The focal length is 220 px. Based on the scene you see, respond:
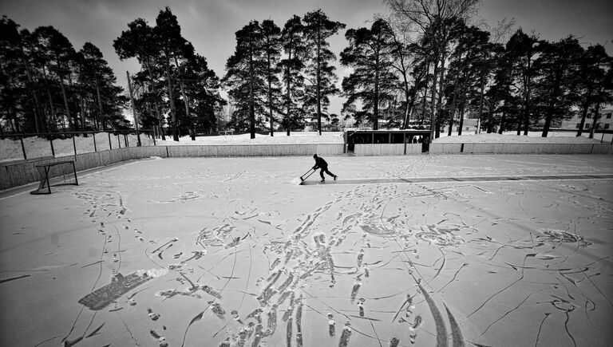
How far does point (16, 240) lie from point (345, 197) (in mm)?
7722

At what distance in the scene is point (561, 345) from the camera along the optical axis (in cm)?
229

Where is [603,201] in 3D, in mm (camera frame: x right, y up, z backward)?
(9094, -855, -6797)

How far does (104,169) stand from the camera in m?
12.4

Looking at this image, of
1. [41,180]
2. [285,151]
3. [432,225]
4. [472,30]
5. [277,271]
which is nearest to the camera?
[277,271]

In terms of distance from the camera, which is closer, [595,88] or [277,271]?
[277,271]

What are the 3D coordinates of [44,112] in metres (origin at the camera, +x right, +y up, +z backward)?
(-32.98, 7.63, -27.95)

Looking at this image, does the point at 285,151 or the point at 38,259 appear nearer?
the point at 38,259

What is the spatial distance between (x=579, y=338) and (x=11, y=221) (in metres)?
10.7

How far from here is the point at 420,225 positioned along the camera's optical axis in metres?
5.21

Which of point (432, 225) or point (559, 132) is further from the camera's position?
point (559, 132)

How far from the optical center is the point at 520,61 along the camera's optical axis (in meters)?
24.7

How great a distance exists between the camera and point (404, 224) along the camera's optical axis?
5.26 meters

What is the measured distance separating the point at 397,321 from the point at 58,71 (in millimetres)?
34876

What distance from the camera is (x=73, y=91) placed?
2681cm

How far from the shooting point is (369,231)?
4.91 m

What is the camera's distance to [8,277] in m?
3.40

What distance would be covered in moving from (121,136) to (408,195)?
2161 cm

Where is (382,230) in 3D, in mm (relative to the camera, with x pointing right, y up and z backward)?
(1706, -1268, -4973)

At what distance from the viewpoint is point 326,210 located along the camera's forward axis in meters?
6.11

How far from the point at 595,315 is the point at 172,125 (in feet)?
87.2

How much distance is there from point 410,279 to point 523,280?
5.47ft

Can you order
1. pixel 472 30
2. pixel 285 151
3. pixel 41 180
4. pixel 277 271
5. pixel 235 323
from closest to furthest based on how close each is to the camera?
pixel 235 323 < pixel 277 271 < pixel 41 180 < pixel 285 151 < pixel 472 30
